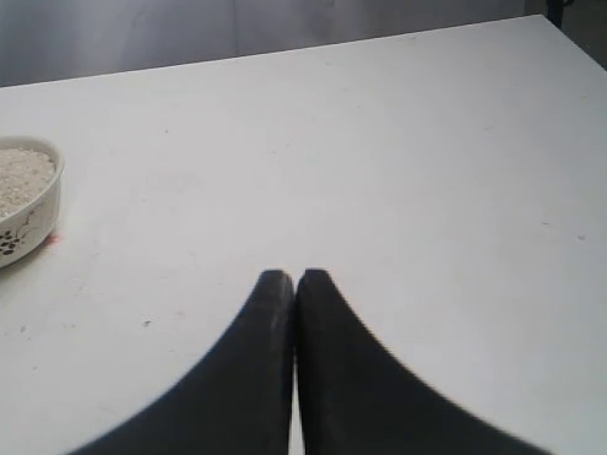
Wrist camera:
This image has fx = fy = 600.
Prompt: What is the direct line distance between point column 6, row 129 and point column 115, row 406? Report lengths in metres.
Response: about 0.383m

Prompt: Point column 53, row 61 and point column 6, row 129: which of them is farther from the lens?
Response: point column 53, row 61

Prompt: What is the distance between point column 362, row 405 and point column 265, row 98, measured point to point? Report lengths in metres.
Response: about 0.536m

